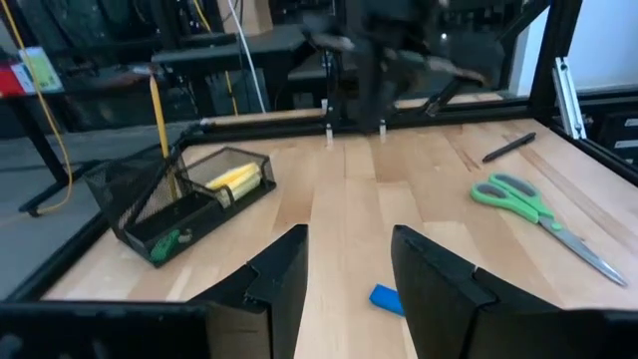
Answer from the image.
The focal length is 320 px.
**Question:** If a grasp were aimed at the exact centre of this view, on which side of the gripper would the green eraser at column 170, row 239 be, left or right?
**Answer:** left

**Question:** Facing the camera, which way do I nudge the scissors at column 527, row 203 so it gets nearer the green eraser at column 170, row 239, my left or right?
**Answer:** right

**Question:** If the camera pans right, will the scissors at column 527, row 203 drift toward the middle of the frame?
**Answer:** yes

